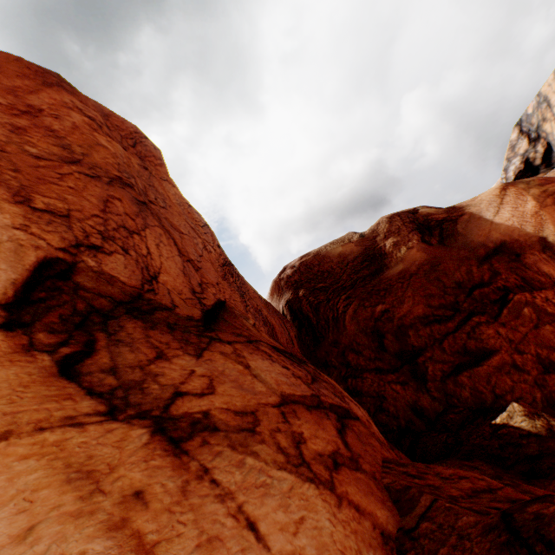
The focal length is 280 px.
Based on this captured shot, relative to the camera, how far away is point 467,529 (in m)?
2.31

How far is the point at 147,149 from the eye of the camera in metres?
9.90

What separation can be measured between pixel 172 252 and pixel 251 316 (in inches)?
109

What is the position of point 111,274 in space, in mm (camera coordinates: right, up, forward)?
(-2859, 52, 4777)

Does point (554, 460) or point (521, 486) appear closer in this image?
point (521, 486)

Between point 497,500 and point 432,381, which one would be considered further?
point 432,381

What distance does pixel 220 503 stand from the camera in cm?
215

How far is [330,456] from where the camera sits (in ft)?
10.3

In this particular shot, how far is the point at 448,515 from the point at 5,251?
5.74 m

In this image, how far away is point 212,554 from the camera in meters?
1.83

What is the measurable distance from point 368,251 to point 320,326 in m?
4.96

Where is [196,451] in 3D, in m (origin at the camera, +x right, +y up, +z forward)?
(-0.74, -1.58, 2.52)

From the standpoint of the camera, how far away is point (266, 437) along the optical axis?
9.87 feet

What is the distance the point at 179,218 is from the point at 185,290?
3.55 metres

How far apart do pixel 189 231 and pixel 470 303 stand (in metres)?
10.8

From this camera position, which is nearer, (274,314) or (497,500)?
(497,500)

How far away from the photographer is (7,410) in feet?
7.50

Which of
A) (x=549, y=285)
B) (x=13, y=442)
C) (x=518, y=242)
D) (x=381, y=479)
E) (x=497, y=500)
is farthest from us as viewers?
(x=518, y=242)

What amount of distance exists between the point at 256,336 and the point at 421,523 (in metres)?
4.37

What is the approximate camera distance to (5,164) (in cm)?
467

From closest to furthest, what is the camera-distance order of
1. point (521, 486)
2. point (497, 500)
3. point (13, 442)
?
point (13, 442), point (497, 500), point (521, 486)

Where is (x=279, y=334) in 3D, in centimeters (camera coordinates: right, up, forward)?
(7, -183, 893)

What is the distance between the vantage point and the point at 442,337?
1102cm
